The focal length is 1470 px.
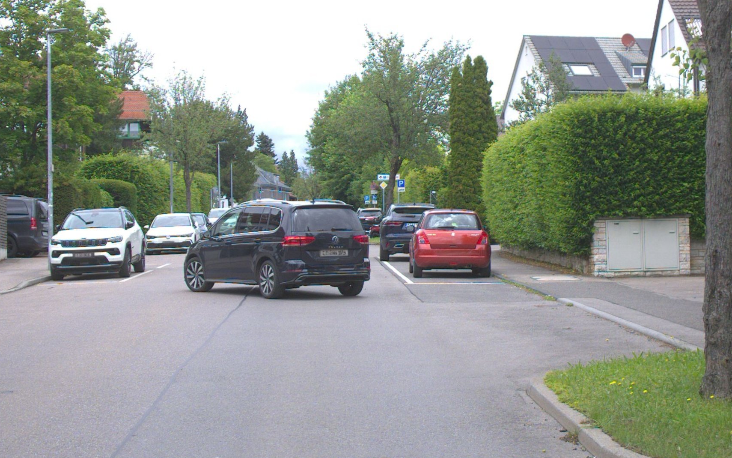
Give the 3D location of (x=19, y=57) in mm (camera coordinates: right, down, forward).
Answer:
(-12161, -5963, 51413)

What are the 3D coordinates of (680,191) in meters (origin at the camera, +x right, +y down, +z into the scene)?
(6.60, -0.77, 30.75)

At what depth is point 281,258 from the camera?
2478 cm

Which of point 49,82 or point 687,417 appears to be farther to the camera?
point 49,82

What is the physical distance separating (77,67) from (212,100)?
526 inches

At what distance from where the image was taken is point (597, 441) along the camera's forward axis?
9.07 meters

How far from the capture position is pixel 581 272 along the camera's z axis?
3178 cm

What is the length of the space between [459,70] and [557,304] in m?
42.6

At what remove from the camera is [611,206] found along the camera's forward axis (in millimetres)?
30706

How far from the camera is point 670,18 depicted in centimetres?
7205

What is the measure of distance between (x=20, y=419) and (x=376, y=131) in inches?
2026

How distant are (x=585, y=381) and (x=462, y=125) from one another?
178 feet

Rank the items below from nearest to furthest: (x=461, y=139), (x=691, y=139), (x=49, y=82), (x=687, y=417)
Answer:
(x=687, y=417), (x=691, y=139), (x=49, y=82), (x=461, y=139)

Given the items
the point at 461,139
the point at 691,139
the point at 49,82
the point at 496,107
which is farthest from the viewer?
the point at 461,139

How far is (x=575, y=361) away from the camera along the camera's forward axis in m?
14.4

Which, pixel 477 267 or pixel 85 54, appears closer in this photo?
pixel 477 267

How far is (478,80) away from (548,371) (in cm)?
4699

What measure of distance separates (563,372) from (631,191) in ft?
57.7

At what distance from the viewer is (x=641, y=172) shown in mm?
30679

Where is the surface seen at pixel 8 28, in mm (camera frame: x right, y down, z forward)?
(-13130, -7304, 53835)

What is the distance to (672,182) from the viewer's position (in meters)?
30.7

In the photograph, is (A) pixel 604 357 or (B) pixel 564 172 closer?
(A) pixel 604 357

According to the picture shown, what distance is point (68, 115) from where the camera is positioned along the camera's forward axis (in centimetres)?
5404
